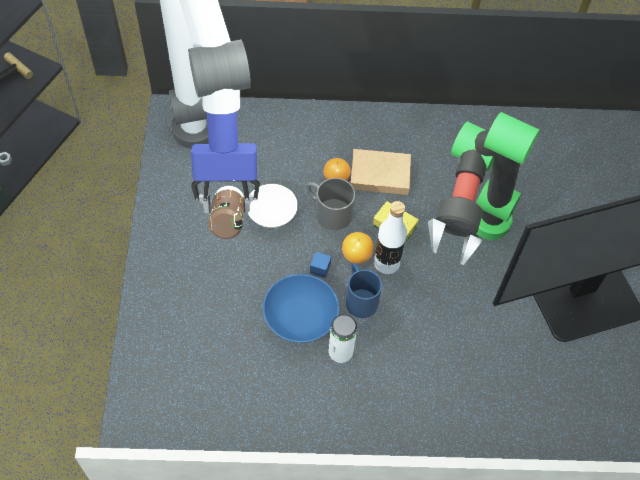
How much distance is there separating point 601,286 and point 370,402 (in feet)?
1.971

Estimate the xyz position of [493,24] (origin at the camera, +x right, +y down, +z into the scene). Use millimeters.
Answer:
(413, -513, 2126)

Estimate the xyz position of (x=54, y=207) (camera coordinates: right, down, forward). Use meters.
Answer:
(-0.849, -0.104, 2.858)

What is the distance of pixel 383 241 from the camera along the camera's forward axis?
6.327 ft

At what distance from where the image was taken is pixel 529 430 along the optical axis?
6.080 ft

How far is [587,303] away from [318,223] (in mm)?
637

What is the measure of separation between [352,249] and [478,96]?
633 millimetres

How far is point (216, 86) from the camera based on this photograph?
4.921 feet

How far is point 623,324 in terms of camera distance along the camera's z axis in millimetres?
1980

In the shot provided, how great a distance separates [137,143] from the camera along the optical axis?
118.11 inches

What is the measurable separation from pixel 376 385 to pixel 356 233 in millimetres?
348

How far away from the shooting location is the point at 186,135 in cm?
217.6

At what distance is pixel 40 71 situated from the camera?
277.6 centimetres

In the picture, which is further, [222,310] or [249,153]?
[222,310]

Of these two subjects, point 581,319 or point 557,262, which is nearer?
point 557,262

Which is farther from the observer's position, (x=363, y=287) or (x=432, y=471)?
(x=363, y=287)

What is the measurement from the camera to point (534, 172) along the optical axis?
2.196 metres
